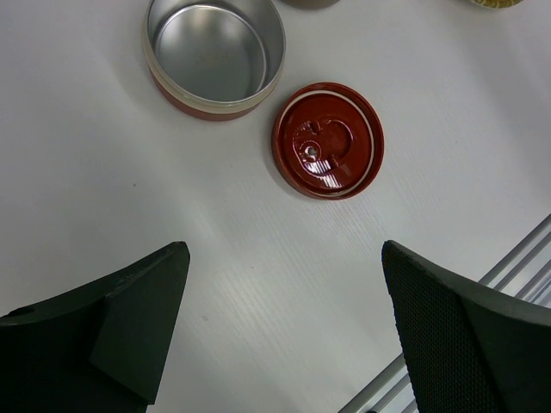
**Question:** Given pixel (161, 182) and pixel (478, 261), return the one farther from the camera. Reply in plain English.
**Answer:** Pixel (478, 261) is further away.

